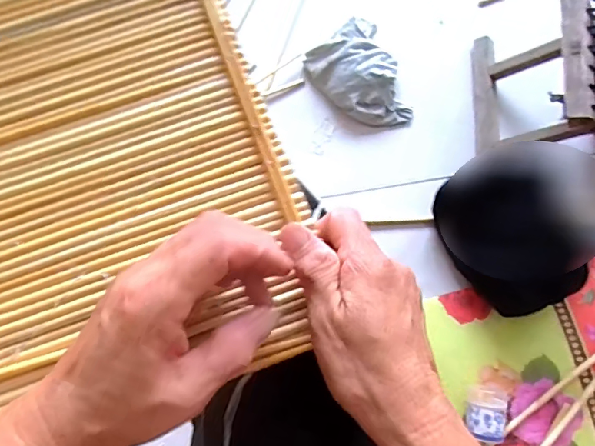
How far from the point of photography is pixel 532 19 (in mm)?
856

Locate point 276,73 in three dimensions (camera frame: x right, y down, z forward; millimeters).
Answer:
(-36, -255, 842)

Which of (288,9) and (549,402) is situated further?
(288,9)

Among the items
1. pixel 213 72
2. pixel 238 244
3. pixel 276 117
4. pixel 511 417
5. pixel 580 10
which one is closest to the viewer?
pixel 238 244

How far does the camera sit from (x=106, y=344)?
0.220m

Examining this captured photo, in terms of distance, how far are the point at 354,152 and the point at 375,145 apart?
1.49 inches

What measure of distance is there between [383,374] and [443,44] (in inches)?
29.32

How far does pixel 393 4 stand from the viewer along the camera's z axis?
0.878 meters

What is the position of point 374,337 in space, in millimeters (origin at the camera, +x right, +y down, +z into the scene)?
(40, 59, 251)

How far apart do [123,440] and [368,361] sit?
124mm

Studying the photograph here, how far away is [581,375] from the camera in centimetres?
71.9

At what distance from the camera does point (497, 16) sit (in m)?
0.866

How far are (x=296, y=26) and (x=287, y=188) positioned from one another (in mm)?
649

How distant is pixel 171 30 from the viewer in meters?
0.319

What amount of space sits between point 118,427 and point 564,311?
715 millimetres

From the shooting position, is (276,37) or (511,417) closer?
(511,417)

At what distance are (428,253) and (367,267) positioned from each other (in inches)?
20.72

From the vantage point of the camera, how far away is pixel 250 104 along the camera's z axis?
308 millimetres

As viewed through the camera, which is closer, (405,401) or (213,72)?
(405,401)

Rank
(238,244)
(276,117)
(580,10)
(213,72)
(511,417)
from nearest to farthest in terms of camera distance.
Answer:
(238,244) → (213,72) → (580,10) → (511,417) → (276,117)

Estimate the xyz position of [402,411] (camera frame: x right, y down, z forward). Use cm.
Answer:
(5.3, 9.5, 24.5)

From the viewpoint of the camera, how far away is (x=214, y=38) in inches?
12.35

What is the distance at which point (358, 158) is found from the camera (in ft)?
2.675
